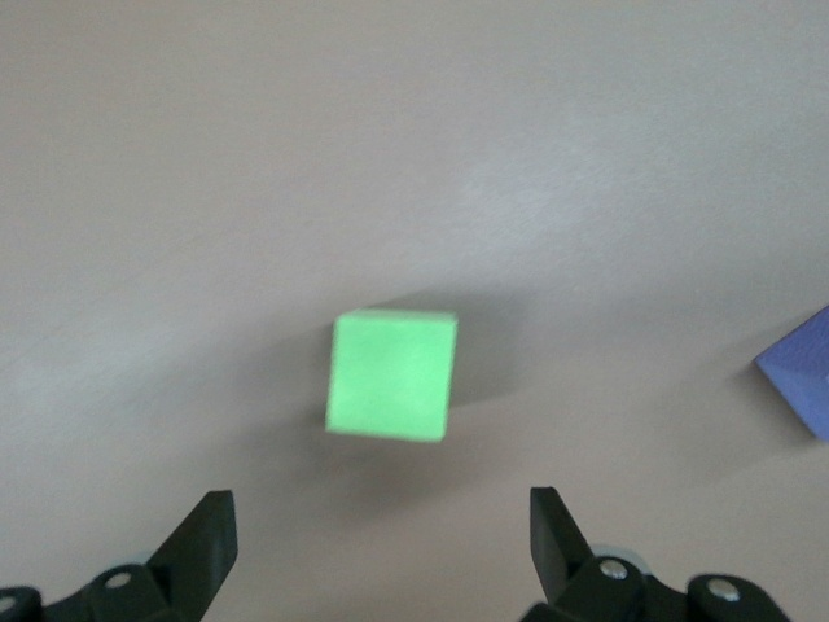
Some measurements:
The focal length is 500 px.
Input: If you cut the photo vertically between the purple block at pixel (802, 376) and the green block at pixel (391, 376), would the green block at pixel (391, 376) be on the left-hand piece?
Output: yes
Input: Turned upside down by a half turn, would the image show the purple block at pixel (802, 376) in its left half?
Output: yes
